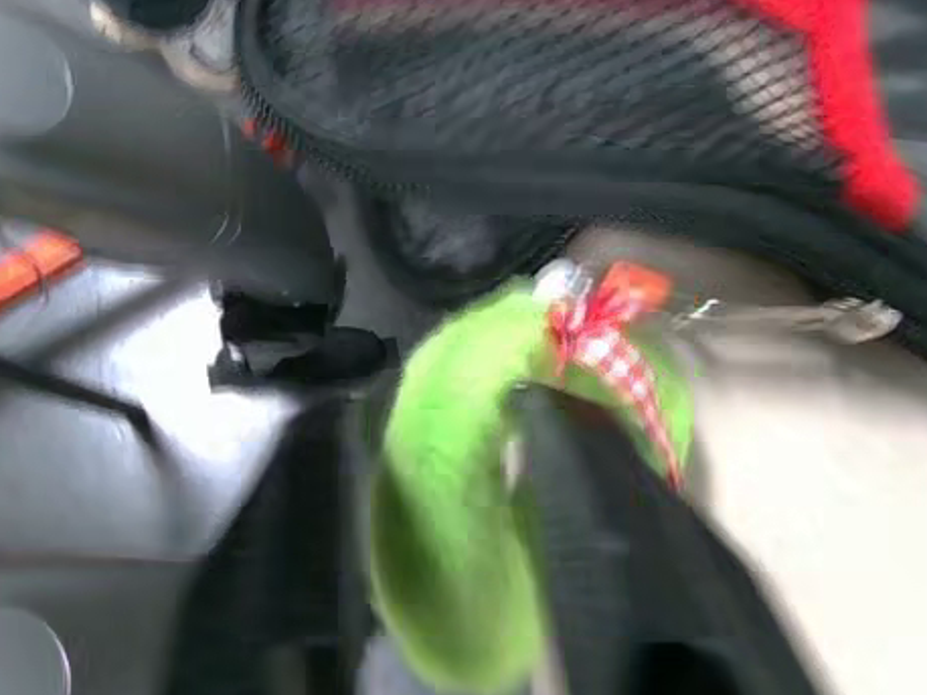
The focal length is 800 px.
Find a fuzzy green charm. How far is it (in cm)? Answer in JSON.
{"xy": [448, 546], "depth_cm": 9.8}
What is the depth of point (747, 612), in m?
0.07
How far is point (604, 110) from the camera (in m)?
0.16
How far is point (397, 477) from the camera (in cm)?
10.2
